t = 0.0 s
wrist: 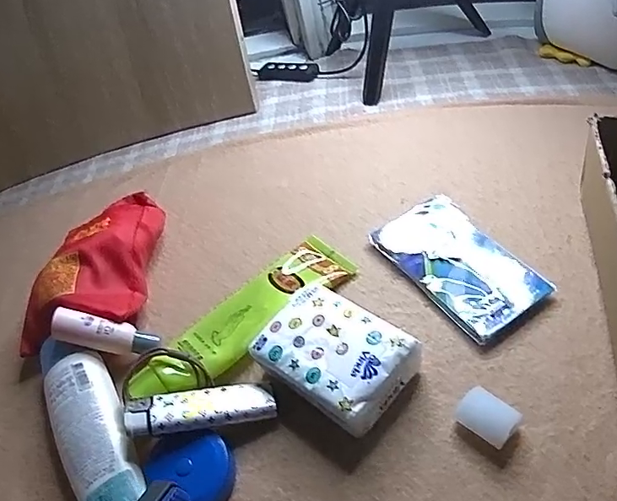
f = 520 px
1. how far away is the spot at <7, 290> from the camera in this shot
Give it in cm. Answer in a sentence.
The camera sees the spot at <7, 290> at a depth of 41.8 cm.
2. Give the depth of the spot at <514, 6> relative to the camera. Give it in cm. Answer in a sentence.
The distance between the lens and the spot at <514, 6> is 53.8 cm.
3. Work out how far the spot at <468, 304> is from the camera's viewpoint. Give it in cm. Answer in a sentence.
Looking through the camera, the spot at <468, 304> is about 28.3 cm away.
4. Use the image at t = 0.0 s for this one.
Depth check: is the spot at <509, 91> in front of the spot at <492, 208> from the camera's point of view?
no
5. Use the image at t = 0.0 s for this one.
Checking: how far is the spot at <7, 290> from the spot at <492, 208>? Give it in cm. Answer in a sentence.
The distance separating the spot at <7, 290> and the spot at <492, 208> is roughly 41.5 cm.
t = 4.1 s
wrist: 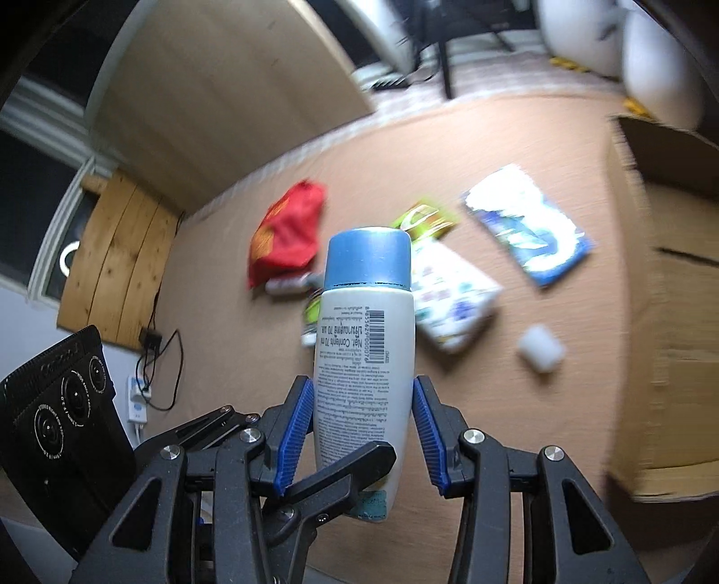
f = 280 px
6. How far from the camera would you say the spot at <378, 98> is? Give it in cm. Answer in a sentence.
The camera is separated from the spot at <378, 98> by 34.6 cm.
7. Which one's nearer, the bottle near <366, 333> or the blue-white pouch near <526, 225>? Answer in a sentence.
Of the bottle near <366, 333> and the blue-white pouch near <526, 225>, the shallower in depth is the bottle.
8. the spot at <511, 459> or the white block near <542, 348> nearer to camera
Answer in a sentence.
Out of the spot at <511, 459> and the white block near <542, 348>, closest to the camera is the spot at <511, 459>.
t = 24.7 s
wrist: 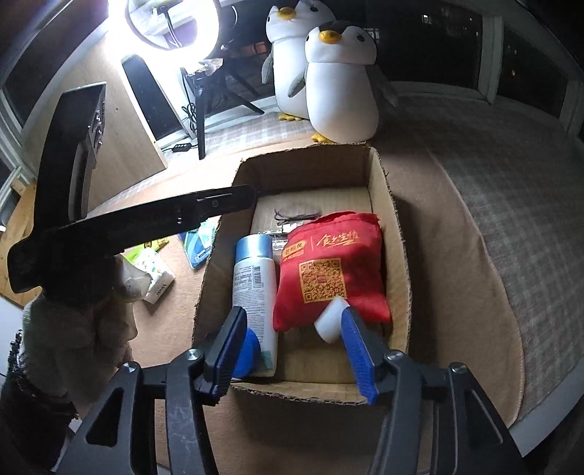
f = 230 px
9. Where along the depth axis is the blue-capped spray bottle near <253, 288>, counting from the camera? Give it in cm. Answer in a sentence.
The distance from the camera to the blue-capped spray bottle near <253, 288> is 21.3 cm.
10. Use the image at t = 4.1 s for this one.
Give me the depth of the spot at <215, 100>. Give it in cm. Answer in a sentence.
The z-distance from the camera to the spot at <215, 100> is 27.9 cm.
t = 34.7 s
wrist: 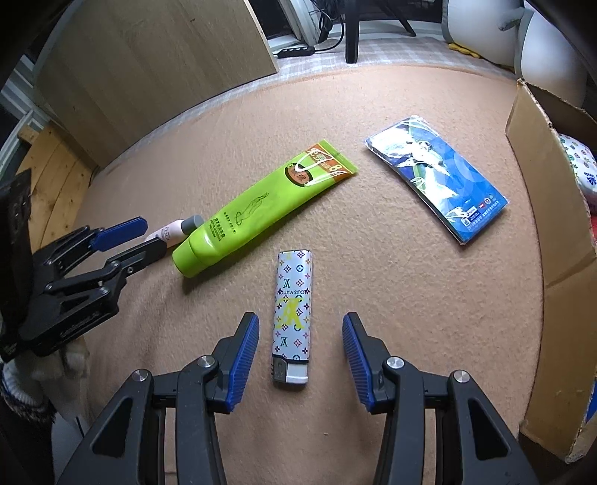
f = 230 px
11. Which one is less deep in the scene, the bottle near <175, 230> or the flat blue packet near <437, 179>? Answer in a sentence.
Looking at the bottle near <175, 230> and the flat blue packet near <437, 179>, the camera sits closer to the flat blue packet.
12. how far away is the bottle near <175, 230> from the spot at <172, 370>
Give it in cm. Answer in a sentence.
A straight line from the spot at <172, 370> to the bottle near <175, 230> would be 11.8 cm long.
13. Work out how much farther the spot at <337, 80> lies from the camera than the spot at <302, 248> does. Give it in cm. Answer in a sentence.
Compared with the spot at <302, 248>, the spot at <337, 80> is farther from the lens by 5.7 cm.
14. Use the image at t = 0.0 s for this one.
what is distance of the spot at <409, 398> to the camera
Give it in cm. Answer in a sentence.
The distance between the lens and the spot at <409, 398> is 25.8 cm.
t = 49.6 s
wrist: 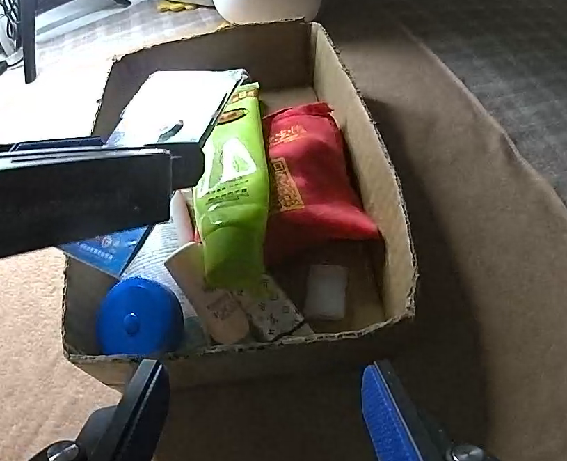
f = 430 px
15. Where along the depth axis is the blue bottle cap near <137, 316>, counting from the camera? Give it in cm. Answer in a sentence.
The estimated depth of the blue bottle cap near <137, 316> from the camera is 20.3 cm.
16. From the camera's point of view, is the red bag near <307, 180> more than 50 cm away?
no
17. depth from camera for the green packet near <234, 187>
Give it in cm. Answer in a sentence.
The camera sees the green packet near <234, 187> at a depth of 21.7 cm.
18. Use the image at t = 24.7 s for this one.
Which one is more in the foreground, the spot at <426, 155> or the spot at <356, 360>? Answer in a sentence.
Between the spot at <426, 155> and the spot at <356, 360>, the one that comes first in depth is the spot at <356, 360>.
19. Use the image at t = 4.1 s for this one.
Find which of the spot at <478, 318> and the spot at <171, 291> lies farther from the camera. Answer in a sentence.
Of the two, the spot at <478, 318> and the spot at <171, 291>, the farther is the spot at <171, 291>.
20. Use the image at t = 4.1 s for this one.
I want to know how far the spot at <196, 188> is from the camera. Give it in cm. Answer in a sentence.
In camera coordinates, the spot at <196, 188> has a depth of 43.2 cm.
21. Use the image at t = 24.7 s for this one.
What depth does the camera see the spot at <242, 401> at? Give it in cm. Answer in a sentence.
The spot at <242, 401> appears at a camera distance of 19.5 cm.
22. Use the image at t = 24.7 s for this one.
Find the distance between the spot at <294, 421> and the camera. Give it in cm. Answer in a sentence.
The range from the camera to the spot at <294, 421> is 17.7 cm.
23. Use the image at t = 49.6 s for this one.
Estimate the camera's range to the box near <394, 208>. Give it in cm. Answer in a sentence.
The range from the camera to the box near <394, 208> is 21.4 cm.
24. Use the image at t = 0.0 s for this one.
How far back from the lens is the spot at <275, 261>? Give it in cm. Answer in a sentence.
The distance from the camera to the spot at <275, 261> is 35.1 cm.
